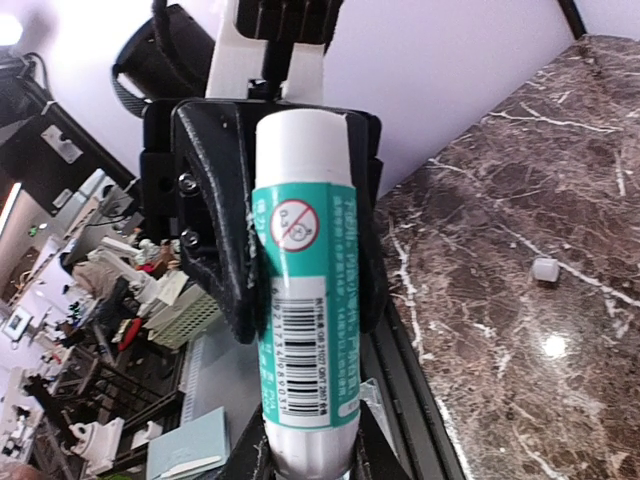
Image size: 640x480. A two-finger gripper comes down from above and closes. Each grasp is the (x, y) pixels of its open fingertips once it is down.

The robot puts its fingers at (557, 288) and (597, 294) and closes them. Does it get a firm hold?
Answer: No

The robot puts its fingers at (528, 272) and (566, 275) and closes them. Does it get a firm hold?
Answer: Yes

